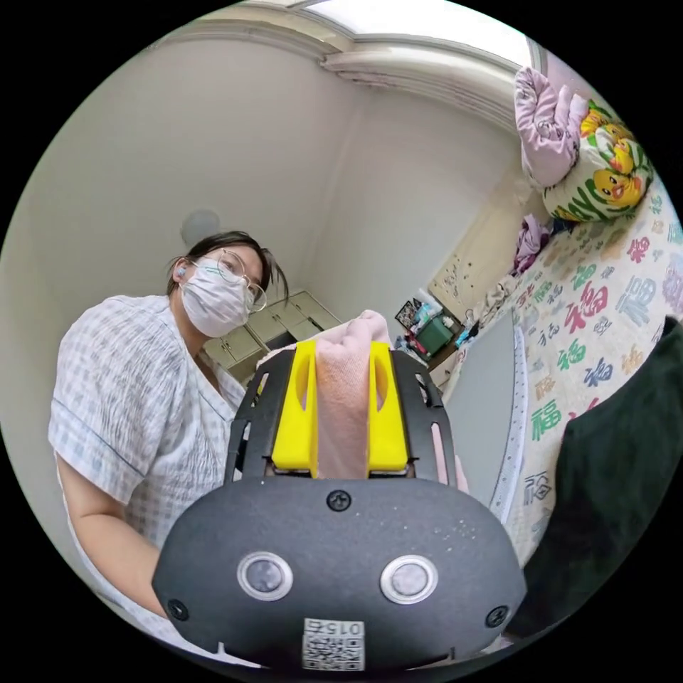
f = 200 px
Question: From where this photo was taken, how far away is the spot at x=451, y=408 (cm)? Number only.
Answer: 93

